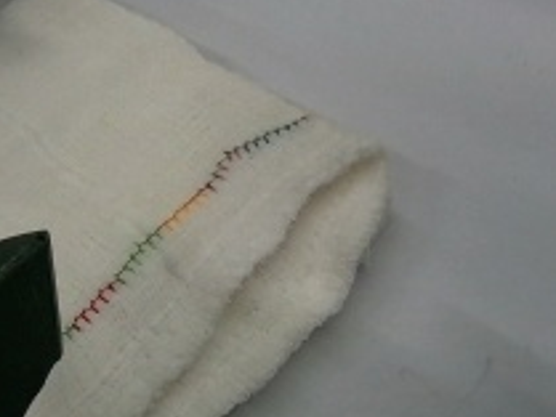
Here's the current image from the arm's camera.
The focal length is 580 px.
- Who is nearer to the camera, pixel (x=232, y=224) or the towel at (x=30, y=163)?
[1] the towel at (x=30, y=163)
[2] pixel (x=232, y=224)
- [2]
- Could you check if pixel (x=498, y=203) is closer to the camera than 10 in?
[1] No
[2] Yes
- [2]
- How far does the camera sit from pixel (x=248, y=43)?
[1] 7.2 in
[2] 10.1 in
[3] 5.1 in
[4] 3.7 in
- [1]
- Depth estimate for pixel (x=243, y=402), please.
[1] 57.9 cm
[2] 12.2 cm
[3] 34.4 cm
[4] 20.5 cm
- [2]
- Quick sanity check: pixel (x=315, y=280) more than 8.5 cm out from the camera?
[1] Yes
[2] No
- [1]
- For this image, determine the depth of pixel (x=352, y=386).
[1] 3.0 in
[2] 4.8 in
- [2]
